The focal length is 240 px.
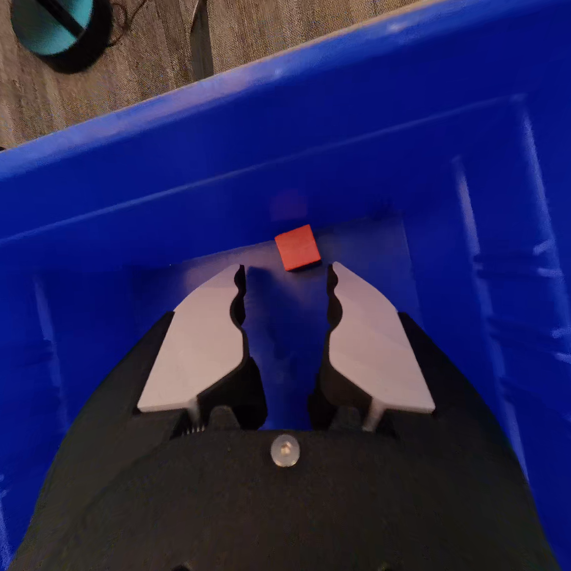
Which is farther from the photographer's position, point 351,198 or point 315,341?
point 315,341

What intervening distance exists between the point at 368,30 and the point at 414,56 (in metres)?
0.011

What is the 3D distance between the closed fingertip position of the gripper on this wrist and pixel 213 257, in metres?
0.052

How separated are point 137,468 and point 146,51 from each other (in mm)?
1399

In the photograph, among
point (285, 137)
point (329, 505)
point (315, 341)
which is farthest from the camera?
point (315, 341)

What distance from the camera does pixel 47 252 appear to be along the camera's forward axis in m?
0.108

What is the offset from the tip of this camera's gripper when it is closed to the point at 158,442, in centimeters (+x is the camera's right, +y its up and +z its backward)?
(-2.9, -4.6, 8.9)

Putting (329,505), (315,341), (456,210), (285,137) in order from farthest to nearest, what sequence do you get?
(315,341) > (456,210) > (285,137) > (329,505)

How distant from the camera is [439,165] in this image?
0.312ft

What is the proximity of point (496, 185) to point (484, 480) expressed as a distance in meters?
0.083

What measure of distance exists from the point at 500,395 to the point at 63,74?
63.99 inches

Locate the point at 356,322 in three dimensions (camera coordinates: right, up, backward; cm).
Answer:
(2.5, -1.3, -8.6)

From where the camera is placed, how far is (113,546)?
3.8 cm

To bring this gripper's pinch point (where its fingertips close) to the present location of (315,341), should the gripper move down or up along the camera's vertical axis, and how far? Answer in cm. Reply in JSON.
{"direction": "down", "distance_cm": 4.5}

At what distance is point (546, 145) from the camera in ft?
0.202

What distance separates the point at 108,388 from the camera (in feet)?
0.212

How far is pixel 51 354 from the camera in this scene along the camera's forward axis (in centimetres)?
11.6

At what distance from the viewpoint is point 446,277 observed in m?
0.111

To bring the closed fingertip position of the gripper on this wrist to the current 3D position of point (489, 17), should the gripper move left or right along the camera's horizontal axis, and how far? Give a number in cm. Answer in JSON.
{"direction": "right", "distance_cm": 3.7}

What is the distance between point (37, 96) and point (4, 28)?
338mm

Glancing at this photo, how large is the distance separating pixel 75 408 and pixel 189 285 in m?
0.085

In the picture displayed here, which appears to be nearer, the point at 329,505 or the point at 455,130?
the point at 329,505

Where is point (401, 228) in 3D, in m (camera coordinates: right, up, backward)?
(0.068, 0.034, -0.141)

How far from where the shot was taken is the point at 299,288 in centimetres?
15.1

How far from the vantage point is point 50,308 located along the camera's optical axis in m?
0.119

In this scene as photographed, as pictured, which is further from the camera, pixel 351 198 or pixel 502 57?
pixel 351 198

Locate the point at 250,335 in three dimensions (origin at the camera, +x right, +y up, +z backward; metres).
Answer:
(-0.023, -0.033, -0.156)
